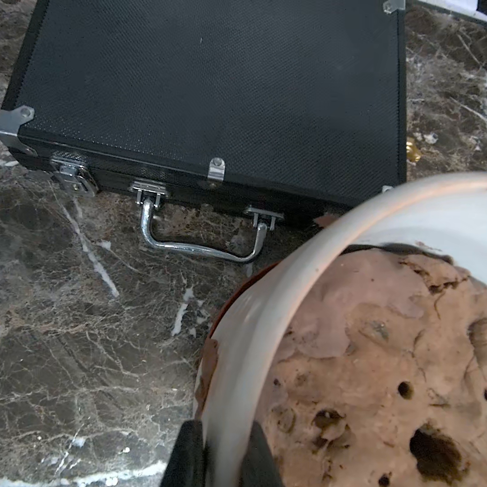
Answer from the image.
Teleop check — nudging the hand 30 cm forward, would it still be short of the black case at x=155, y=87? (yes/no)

no

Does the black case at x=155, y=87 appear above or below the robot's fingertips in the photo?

In the photo, the black case at x=155, y=87 is above the robot's fingertips.

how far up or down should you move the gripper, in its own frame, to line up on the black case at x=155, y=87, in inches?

Shift 3.7 in up.

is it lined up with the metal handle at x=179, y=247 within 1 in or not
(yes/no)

no

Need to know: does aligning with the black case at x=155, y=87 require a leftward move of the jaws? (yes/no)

yes

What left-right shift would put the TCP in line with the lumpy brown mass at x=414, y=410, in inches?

2.9 in to the right, approximately.

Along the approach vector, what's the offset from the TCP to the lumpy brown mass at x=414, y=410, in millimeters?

18 mm.

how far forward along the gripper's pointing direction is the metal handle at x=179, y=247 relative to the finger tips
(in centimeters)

16.8 cm along the approach axis.

